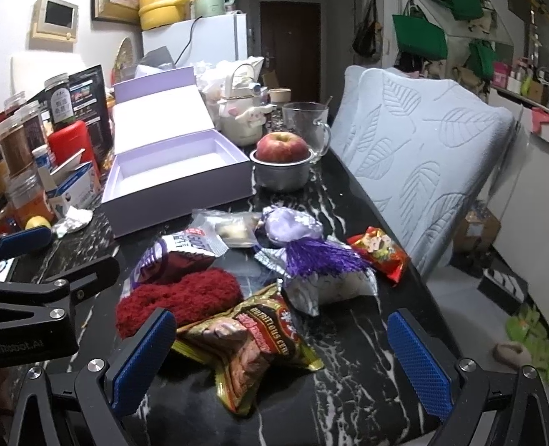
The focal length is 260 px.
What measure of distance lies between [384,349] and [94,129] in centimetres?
69.7

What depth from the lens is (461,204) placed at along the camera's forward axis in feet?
1.056

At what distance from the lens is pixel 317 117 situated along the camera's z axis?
1.397 feet

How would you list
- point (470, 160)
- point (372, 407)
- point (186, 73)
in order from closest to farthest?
point (372, 407)
point (470, 160)
point (186, 73)

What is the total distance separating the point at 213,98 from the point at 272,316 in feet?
2.025

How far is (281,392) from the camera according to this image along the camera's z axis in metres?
0.161

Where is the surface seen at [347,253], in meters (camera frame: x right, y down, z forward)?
(0.060, 0.025, 0.205)

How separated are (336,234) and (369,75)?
48.6 cm

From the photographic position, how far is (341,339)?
19.6 cm

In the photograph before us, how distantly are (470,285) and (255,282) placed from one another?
4.536 ft

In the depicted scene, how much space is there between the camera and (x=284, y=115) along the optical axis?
1.463 feet

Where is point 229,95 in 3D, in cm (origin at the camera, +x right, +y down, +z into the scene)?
(-9.7, -27.4, 50.0)

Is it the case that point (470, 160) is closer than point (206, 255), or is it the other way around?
point (206, 255)

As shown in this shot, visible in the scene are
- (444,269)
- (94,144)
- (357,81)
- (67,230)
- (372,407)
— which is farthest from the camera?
(444,269)

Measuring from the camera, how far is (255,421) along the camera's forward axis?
5.60 inches

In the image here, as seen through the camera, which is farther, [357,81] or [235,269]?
[357,81]

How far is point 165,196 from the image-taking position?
1.073 ft

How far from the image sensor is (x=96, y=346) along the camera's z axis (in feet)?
0.601

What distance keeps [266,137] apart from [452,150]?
0.309 metres

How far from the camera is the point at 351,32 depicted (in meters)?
2.447

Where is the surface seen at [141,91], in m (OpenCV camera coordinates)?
(-0.353, -0.349, 0.550)

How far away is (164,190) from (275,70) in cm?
385.2

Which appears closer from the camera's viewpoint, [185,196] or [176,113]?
[185,196]
